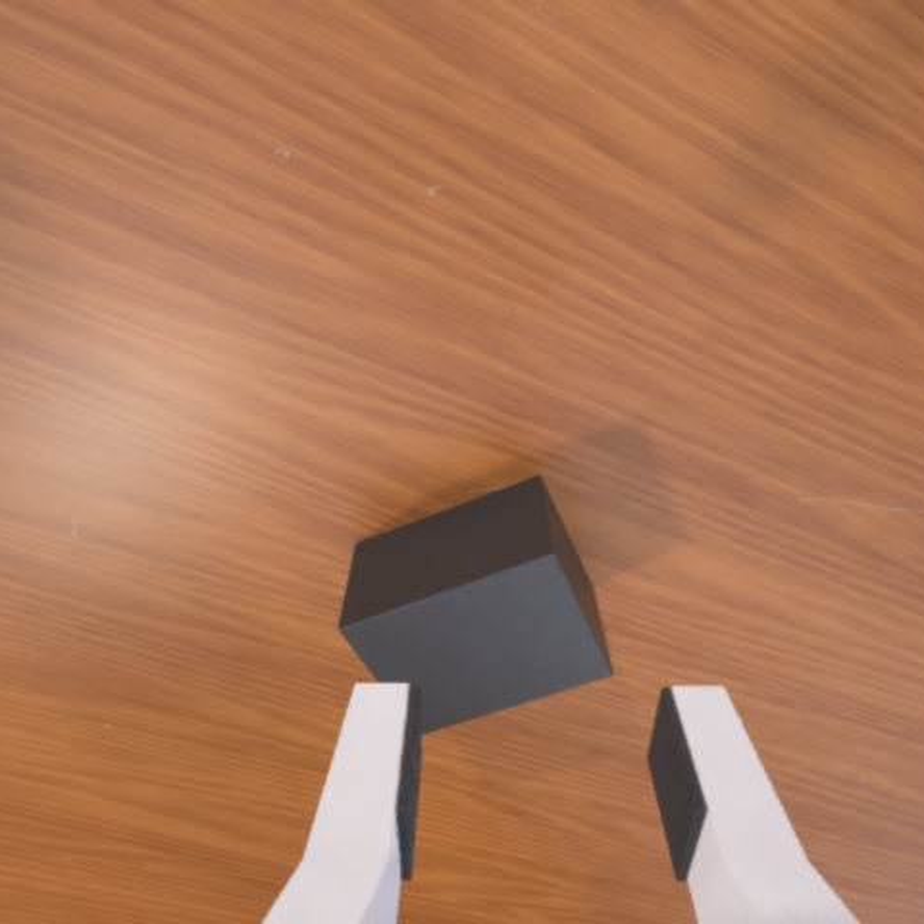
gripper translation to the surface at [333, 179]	4.0 cm left, 6.1 cm up, 9.1 cm forward
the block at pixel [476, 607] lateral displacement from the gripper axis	0.9 cm left
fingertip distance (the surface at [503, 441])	9.4 cm
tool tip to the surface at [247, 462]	11.7 cm
